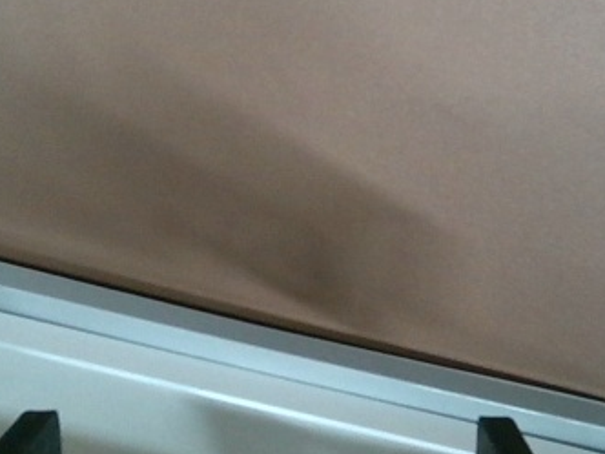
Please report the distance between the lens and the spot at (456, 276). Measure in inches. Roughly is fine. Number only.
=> 7
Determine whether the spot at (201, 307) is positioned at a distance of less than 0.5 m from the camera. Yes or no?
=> yes
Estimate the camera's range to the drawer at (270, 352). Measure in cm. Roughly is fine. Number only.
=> 19
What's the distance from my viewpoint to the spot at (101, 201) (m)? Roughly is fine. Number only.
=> 0.19
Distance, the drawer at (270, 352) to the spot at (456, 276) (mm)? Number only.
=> 53
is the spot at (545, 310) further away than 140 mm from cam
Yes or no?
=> yes
